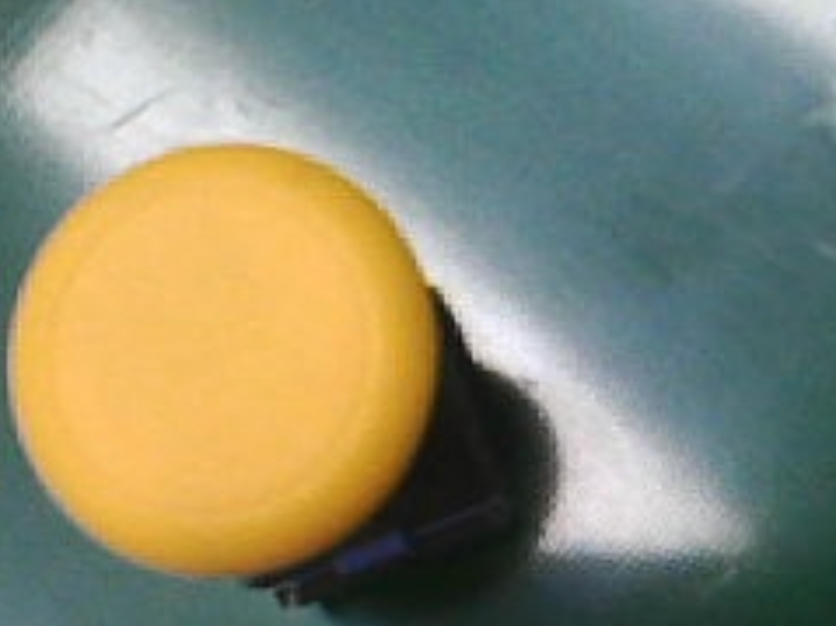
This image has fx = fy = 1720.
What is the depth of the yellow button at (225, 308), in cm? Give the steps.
Actual size ≈ 3.6 cm
Edges: (225, 148), (225, 575)
Size in the image = 575 - 148 = 427 px
Distance from the camera = focal length × actual size / size in the image = 1720 × 3.6 / 427 = 14.5 cm
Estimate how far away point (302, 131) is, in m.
0.225
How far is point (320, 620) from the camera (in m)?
0.217
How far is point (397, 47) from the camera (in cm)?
22.4
